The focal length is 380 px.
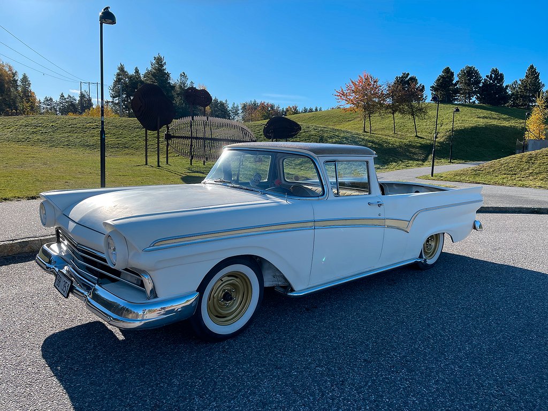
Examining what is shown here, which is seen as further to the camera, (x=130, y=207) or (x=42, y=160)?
(x=42, y=160)

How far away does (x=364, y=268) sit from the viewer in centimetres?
397

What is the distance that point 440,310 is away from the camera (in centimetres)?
378

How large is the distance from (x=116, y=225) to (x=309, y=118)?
2689 inches

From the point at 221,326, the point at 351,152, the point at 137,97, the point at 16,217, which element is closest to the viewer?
the point at 221,326

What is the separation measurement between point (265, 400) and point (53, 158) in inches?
801

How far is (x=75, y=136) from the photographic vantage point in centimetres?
2947

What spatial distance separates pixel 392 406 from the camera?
2336mm

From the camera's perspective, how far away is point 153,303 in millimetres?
2512

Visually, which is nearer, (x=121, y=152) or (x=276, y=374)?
(x=276, y=374)

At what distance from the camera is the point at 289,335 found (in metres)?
3.17

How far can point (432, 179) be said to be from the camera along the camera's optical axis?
19.1m

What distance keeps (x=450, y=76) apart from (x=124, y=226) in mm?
87979

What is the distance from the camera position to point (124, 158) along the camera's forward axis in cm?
2252

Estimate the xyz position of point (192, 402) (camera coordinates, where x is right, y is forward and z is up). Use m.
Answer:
(-0.49, 2.30, -1.18)

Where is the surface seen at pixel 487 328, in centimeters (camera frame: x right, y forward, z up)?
(190, 342, -110)

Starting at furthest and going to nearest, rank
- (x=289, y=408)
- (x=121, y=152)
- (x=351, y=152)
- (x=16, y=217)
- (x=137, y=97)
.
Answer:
1. (x=121, y=152)
2. (x=137, y=97)
3. (x=16, y=217)
4. (x=351, y=152)
5. (x=289, y=408)

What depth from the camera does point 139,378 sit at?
250 centimetres

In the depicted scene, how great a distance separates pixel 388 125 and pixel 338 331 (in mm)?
50715

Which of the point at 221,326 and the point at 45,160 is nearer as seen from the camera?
the point at 221,326

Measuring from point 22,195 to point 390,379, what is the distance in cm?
917

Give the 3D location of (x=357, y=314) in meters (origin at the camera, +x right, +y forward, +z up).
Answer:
(0.79, 3.61, -1.03)

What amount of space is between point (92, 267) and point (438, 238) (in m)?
4.21
